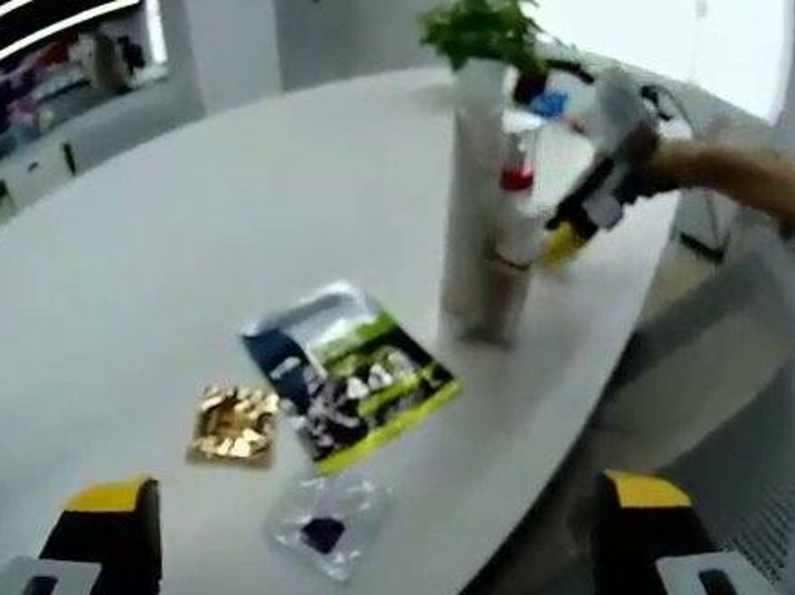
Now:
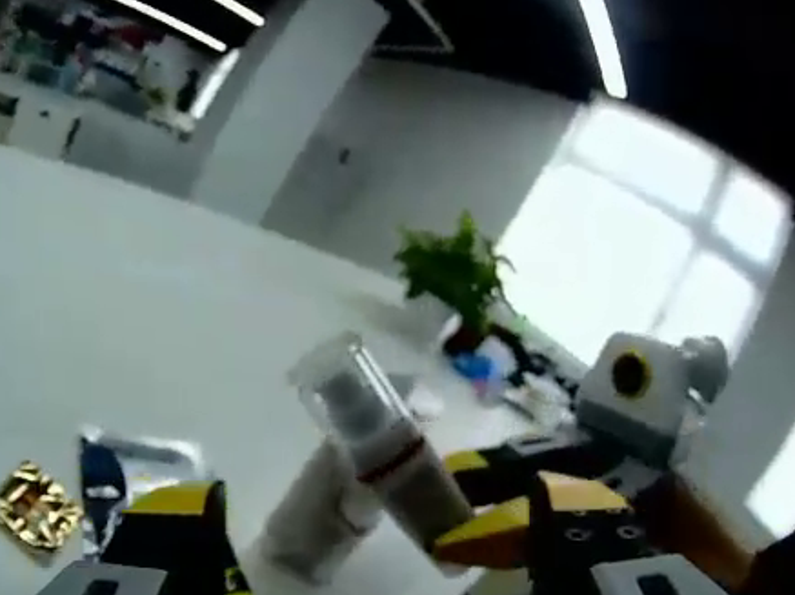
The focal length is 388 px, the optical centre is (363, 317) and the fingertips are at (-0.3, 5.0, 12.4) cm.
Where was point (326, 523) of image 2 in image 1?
[490, 273]
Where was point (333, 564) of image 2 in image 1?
[517, 314]
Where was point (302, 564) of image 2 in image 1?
[488, 331]
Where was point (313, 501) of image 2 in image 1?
[469, 255]
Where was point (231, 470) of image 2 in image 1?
[384, 282]
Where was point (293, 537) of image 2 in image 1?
[468, 306]
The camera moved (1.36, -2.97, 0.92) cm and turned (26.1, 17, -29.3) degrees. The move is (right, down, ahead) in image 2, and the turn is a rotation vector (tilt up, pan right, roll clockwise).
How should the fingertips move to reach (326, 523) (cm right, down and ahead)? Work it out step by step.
In image 1: (490, 273)
Lens distortion: too large to triangulate
Depth by eye ≈ 24.1 cm
Right of the camera ≈ -2.6 cm
Down from the camera ≈ 14.2 cm
Offset = (right, down, depth) − fingertips = (-2.6, 14.2, 24.1) − (-0.3, 5.0, 12.4) = (-2.3, 9.2, 11.7) cm
Would closing now pinch that exact spot? no
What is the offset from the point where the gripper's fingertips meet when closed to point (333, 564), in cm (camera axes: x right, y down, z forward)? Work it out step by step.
In image 1: (517, 314)
Lens distortion: too large to triangulate
Depth by eye ≈ 24.6 cm
Right of the camera ≈ -2.2 cm
Down from the camera ≈ 18.4 cm
Offset = (right, down, depth) − fingertips = (-2.2, 18.4, 24.6) − (-0.3, 5.0, 12.4) = (-1.9, 13.4, 12.2) cm
Would closing now pinch that exact spot? no
